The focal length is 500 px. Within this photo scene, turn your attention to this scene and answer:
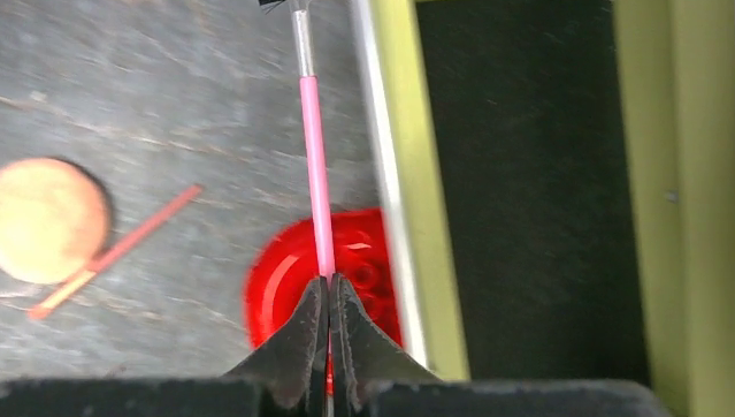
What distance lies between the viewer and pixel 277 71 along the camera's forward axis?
255 mm

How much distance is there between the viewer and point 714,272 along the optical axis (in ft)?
0.637

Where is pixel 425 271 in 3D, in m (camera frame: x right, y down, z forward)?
(0.022, 0.024, 0.190)

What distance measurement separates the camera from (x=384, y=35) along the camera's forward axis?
18.5 centimetres

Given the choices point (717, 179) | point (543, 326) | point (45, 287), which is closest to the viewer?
point (717, 179)

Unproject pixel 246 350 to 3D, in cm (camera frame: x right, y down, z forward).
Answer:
(-6.5, 7.6, 25.8)

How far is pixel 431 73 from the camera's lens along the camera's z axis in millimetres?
250

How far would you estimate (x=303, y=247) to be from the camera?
0.249 m

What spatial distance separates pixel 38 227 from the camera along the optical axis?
22.4 centimetres

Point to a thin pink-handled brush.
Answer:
(311, 128)

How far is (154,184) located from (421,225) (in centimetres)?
14.1

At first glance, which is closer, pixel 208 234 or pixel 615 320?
pixel 208 234

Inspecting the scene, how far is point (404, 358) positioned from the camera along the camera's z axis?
83 millimetres

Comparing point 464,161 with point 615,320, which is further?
point 615,320

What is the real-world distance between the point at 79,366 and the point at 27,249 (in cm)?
6.6

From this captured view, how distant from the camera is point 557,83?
0.262m

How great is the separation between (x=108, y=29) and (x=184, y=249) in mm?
114

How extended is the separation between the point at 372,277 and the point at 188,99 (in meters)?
0.128
